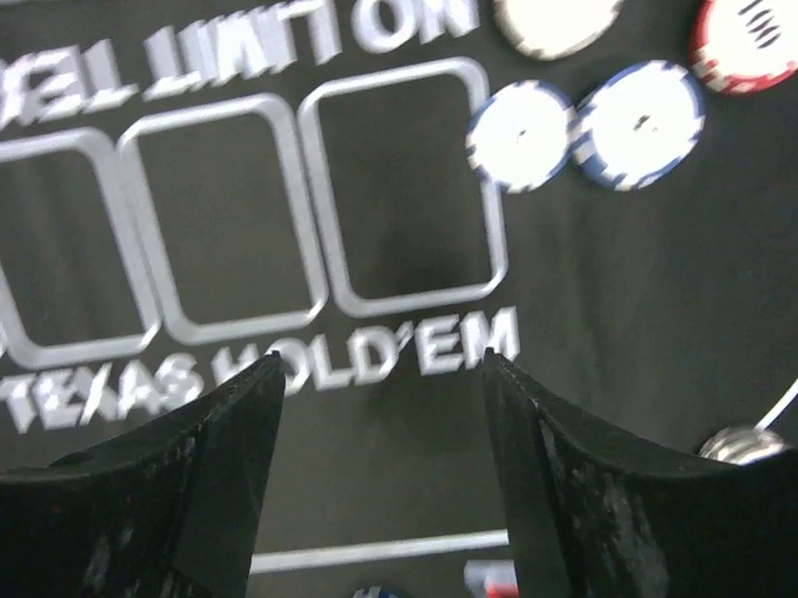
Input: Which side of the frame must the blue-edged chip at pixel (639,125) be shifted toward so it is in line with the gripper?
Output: left
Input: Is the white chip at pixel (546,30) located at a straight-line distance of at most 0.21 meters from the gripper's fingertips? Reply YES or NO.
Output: YES
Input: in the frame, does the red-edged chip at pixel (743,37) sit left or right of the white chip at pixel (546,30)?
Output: right
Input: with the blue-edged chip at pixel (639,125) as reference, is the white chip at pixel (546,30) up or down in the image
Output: up
